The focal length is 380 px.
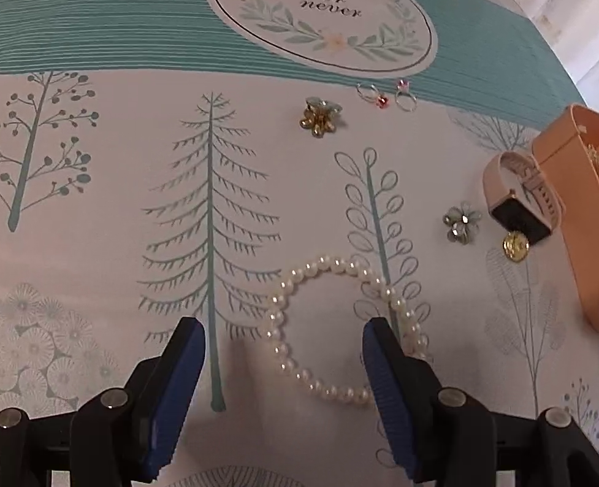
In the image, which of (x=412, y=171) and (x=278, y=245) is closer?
(x=278, y=245)

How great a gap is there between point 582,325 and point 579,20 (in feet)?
1.80

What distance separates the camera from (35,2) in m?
0.20

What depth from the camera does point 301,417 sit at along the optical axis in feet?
0.49

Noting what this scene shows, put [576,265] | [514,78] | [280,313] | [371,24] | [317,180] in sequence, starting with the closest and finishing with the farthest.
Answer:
[280,313] < [317,180] < [576,265] < [371,24] < [514,78]

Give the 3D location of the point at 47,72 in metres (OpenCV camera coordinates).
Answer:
(-0.157, -0.105, 0.178)

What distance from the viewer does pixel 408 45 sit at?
0.27m

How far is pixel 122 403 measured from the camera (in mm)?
76

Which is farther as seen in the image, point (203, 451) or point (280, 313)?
point (280, 313)

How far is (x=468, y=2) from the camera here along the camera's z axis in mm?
350

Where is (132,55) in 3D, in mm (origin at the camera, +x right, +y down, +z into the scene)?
(-104, -117, 197)

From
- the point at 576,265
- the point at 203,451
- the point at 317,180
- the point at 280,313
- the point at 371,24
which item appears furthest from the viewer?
the point at 371,24

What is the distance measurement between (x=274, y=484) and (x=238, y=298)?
0.278 feet

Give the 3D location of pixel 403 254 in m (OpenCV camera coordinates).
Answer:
(0.054, 0.006, 0.192)

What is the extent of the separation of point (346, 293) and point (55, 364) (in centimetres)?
13.7

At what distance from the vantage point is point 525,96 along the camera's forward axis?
0.29 m

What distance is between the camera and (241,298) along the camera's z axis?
0.16 m

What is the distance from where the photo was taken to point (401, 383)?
0.287 feet

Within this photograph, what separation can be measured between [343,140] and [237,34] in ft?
0.35

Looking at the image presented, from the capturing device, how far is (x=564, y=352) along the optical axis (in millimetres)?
198

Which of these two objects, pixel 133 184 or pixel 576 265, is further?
pixel 576 265

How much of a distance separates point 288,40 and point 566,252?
0.26 m

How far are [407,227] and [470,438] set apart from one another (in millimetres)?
144
